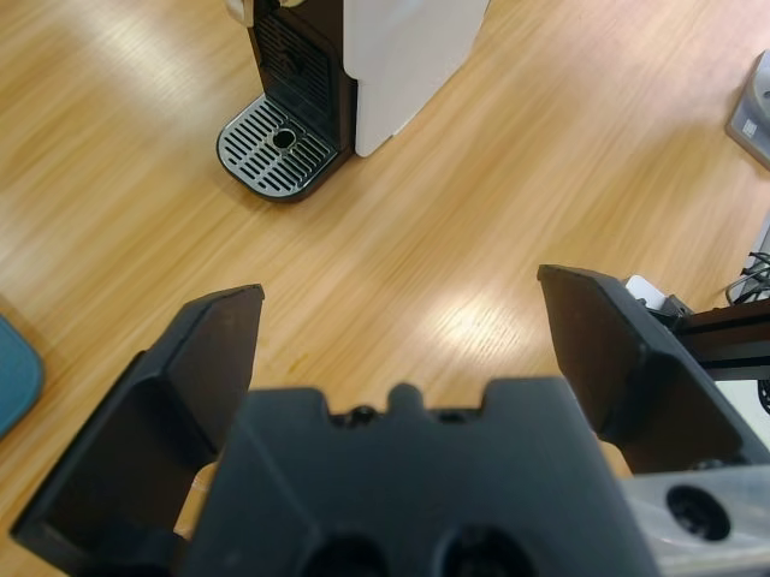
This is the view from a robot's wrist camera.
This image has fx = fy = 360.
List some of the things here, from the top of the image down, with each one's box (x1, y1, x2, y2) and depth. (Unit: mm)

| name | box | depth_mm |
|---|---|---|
| white coffee machine | [218, 0, 490, 202] | 232 |
| blue object | [0, 316, 43, 436] | 256 |

